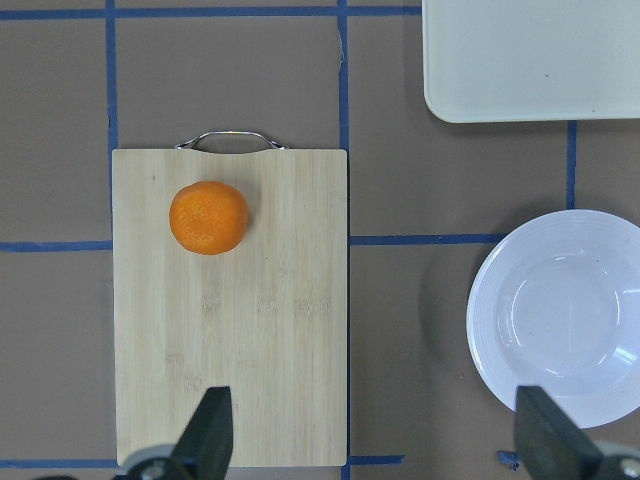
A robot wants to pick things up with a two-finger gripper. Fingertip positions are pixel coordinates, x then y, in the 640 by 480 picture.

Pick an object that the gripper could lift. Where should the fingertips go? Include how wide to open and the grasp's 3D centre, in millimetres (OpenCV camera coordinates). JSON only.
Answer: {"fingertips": [[210, 263], [212, 171]], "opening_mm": 90, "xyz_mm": [-108, -24, 451]}

